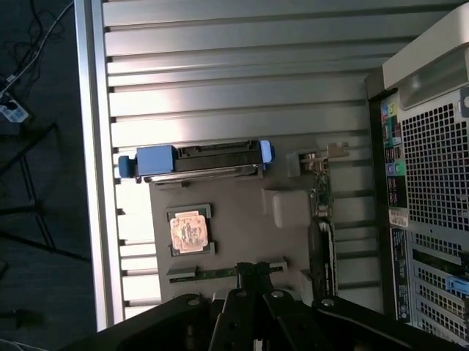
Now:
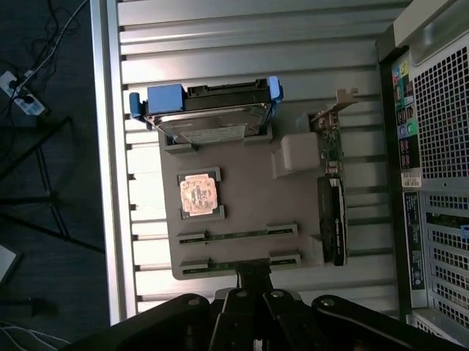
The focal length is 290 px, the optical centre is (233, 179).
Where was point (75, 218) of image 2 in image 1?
[62, 227]
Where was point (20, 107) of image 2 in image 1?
[3, 114]
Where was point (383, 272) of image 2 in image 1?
[370, 304]
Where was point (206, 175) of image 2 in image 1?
[196, 212]
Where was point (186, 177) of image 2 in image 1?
[176, 214]
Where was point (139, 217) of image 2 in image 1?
[128, 252]
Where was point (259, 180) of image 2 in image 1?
[249, 216]
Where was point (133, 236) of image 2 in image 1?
[122, 272]
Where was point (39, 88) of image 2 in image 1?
[23, 93]
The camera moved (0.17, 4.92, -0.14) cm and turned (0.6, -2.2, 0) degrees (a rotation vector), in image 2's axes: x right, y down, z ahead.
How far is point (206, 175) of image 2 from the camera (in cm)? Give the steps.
Same point in image 1: (196, 212)
Lens distortion: small
Without the rotation = (196, 212) rotated by (-0.6, 2.2, 0) degrees = (207, 215)
Parallax in y = 215 - 175 = 40 px
Pixels from centre = 215 - 179 = 36 px
Depth = (focal length · move down - pixels from centre · move ahead) / parallax = (290 · 4.92 - 36 · (-0.14)) / 40 = (1426.8 - (-5.04)) / 40 = 1431.84 / 40 = 35.8 cm
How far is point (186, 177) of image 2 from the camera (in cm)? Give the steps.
Same point in image 1: (176, 214)
Lens distortion: small
Without the rotation = (176, 214) rotated by (-0.6, 2.2, 0) degrees = (187, 217)
Parallax in y = 217 - 177 = 40 px
Pixels from centre = 217 - 179 = 38 px
Depth = (focal length · move down - pixels from centre · move ahead) / parallax = (290 · 4.92 - 38 · (-0.14)) / 40 = (1426.8 - (-5.32)) / 40 = 1432.12 / 40 = 35.8 cm
